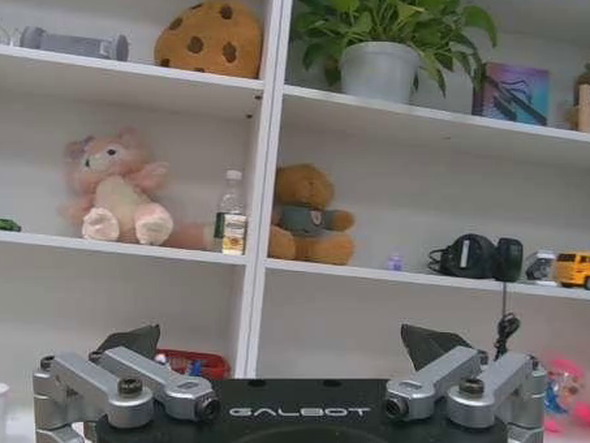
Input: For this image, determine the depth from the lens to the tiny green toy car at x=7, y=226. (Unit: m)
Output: 0.931 metres
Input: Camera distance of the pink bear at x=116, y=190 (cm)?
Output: 104.5 centimetres
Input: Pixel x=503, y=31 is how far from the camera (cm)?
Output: 138.0 centimetres
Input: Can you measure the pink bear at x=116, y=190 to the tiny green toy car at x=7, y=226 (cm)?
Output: 22.1 centimetres
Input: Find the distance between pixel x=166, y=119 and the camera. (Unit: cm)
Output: 118.5 centimetres
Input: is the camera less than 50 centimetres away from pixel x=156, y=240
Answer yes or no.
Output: no
